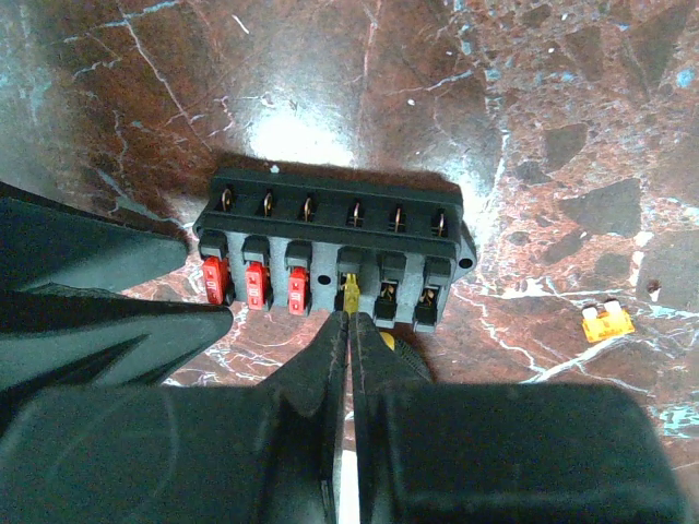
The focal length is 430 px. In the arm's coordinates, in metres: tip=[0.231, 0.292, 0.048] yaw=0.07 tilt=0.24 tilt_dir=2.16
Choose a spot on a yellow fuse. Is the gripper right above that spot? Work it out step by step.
Yellow fuse: at (613, 322)
Going straight down, the gripper lands at: (341, 295)
Gap right in the image ≈ 0.114 m
Gap up in the image ≈ -0.028 m
Image right, in the arm's axes = (cos(yaw), sin(yaw)) = (cos(0.07), sin(0.07)) = (0.998, 0.070)
Image up, in the arm's axes = (-sin(yaw), cos(yaw)) = (-0.070, 0.998)
Move = gap right × image right + gap up × image up = 0.114 × (0.998, 0.070) + (-0.028) × (-0.070, 0.998) = (0.116, -0.020) m
New position = tip + move = (0.231, 0.292) + (0.116, -0.020) = (0.347, 0.272) m
Distance to move = √(0.116² + (-0.020)²) = 0.118 m
Lined up (within 0.02 m)? 0.118 ≥ 0.02, so no
